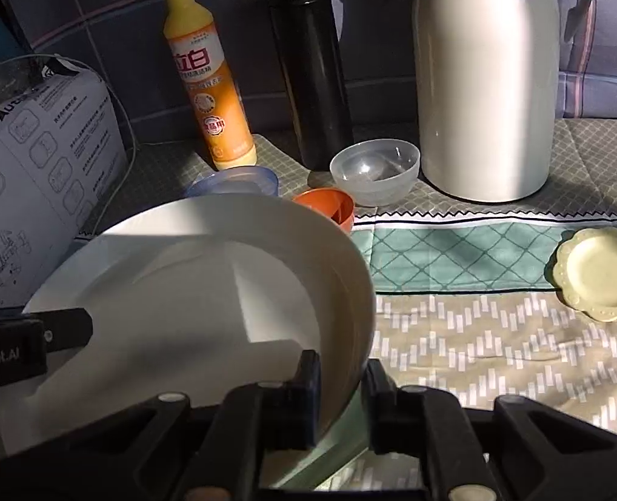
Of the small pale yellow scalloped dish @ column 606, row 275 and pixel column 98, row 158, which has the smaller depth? small pale yellow scalloped dish @ column 606, row 275
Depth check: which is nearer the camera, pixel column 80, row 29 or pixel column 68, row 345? pixel column 68, row 345
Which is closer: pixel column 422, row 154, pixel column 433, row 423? pixel column 433, row 423
